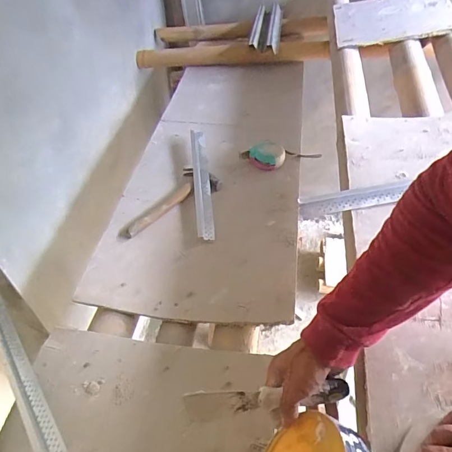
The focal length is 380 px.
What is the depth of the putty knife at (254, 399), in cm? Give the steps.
Edges: (185, 408), (349, 391)
True size across the view ~ 20.0 cm
Apparent size = sqrt((349 - 185)**2 + (408 - 391)**2) = 165 px
Distance = focal length * true size / apparent size = 380 * 20.0 / 165 = 46.1 cm
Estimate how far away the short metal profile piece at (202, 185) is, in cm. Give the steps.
Edges: (198, 131), (207, 241)
True size across the view ~ 28.0 cm
Apparent size = sqrt((207 - 198)**2 + (241 - 131)**2) = 110 px
Distance = focal length * true size / apparent size = 380 * 28.0 / 110 = 96.7 cm
